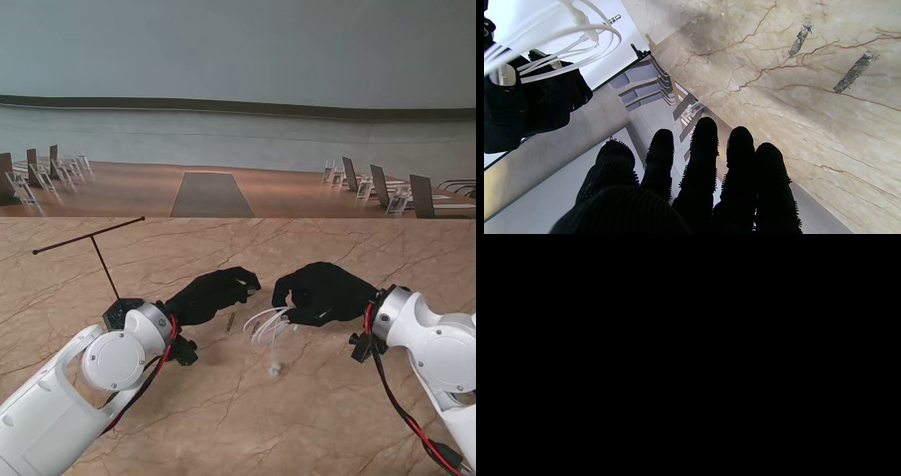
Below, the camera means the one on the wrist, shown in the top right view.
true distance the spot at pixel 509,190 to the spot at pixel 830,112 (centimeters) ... 113.6
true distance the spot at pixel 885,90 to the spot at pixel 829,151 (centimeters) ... 12.8
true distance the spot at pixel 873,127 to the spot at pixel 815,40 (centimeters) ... 9.7
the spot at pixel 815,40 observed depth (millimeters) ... 156
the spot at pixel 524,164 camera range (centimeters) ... 83.7
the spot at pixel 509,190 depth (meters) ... 0.763
